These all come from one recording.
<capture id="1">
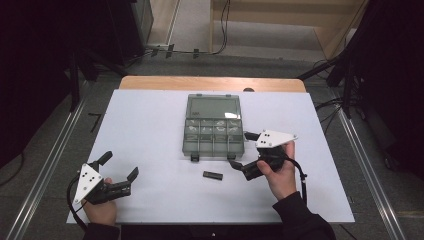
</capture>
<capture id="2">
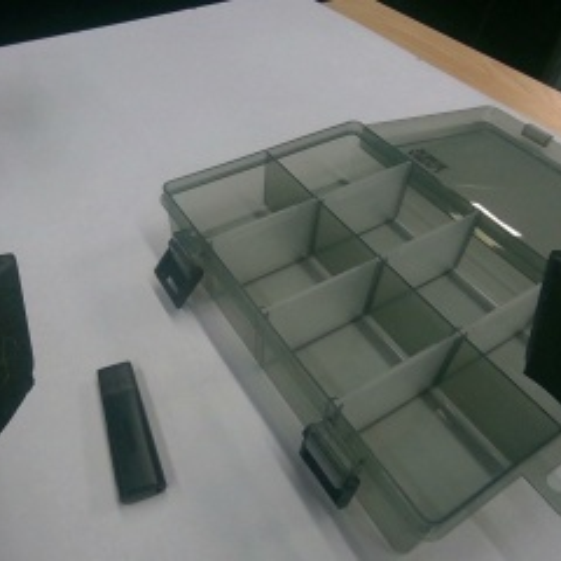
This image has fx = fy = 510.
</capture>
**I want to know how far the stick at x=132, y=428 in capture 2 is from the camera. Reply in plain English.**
About 20.8 cm.

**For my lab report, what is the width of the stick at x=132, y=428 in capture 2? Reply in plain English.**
roughly 1.7 cm

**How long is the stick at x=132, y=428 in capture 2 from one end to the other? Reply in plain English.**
Best guess, 5.9 cm.

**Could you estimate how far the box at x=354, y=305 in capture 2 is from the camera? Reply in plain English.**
The depth is 24.3 cm.

